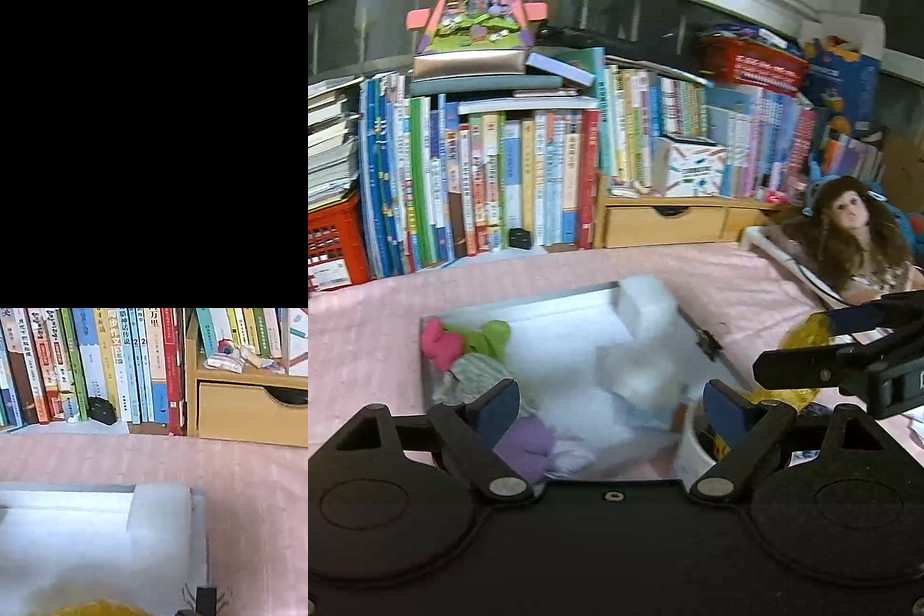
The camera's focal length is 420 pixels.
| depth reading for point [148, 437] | 53.2 cm |
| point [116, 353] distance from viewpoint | 52.8 cm |
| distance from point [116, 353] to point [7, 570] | 30.2 cm |
